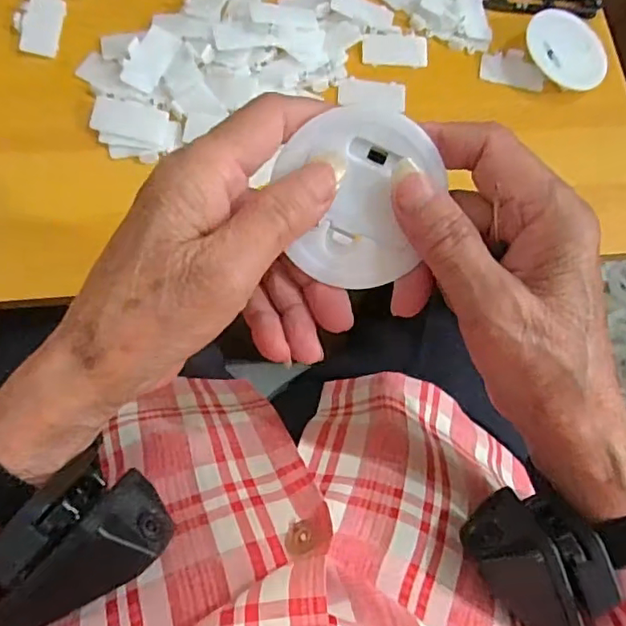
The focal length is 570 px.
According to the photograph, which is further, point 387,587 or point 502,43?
point 502,43

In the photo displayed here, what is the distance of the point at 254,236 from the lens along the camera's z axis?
7.46 inches

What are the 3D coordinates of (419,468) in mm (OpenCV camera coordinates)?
(48, 71, 261)

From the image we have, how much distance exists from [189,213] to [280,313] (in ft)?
0.203

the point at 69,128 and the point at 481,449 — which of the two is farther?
the point at 69,128

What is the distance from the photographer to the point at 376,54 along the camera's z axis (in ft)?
1.366

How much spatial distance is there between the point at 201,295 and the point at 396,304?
0.084m

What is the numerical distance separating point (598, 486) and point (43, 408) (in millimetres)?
198

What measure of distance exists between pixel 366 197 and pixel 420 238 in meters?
0.027

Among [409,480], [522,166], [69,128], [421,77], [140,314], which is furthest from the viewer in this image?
[421,77]

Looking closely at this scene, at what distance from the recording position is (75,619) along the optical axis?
0.210 m

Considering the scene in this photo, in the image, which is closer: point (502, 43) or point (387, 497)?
point (387, 497)

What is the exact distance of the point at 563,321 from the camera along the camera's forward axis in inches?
7.67

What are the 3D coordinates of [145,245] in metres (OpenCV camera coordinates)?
(-0.053, -0.021, 0.183)

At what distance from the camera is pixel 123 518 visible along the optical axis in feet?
0.626

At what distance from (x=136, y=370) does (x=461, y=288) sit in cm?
11.4

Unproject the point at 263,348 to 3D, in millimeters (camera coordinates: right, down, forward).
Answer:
(-20, 14, 229)

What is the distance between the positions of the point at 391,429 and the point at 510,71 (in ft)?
0.969

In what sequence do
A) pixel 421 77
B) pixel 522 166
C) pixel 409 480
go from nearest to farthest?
pixel 522 166
pixel 409 480
pixel 421 77

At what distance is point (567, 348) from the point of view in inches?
7.71

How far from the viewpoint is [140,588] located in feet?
0.696

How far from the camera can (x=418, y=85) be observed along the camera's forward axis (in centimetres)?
41.1

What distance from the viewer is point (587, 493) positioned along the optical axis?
21.6cm
